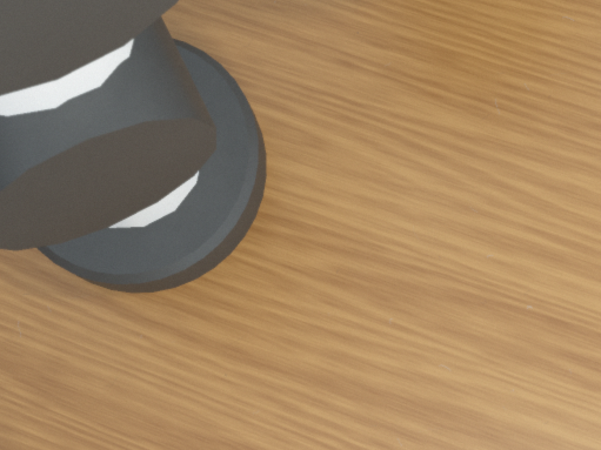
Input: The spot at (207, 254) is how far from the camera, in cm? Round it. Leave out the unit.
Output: 52
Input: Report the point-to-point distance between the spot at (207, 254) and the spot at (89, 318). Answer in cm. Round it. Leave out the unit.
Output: 7
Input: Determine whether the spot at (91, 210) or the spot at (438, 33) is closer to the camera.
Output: spot at (91, 210)
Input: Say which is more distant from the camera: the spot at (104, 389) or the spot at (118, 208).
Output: spot at (104, 389)
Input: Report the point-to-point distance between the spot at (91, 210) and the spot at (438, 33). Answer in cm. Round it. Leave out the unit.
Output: 22
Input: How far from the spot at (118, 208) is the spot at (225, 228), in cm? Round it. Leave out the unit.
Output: 9
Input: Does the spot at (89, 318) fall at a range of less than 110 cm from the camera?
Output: Yes
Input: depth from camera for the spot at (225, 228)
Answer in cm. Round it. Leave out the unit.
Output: 52
